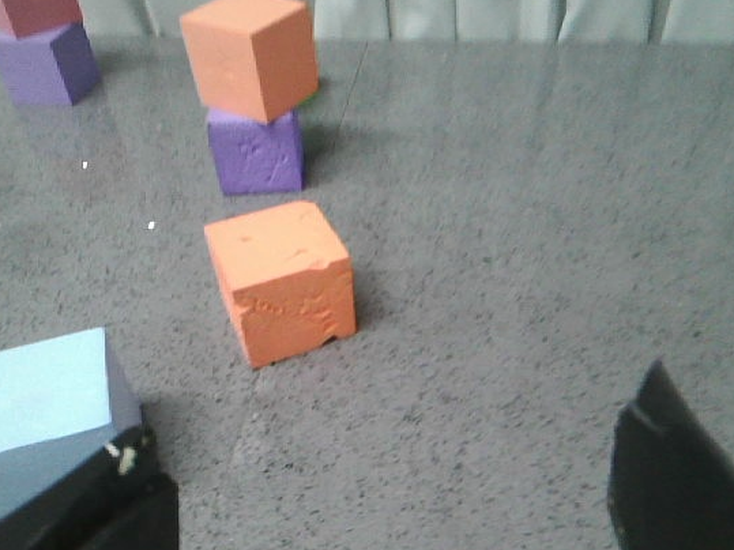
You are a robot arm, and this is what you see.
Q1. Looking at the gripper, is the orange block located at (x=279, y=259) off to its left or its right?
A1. left

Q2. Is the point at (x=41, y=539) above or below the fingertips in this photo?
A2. below

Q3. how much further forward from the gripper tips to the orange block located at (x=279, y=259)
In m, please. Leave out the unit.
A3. 0.226

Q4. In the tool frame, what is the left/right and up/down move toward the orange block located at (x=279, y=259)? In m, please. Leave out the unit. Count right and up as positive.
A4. -0.053, -0.037

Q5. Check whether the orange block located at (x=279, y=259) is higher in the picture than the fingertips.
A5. yes

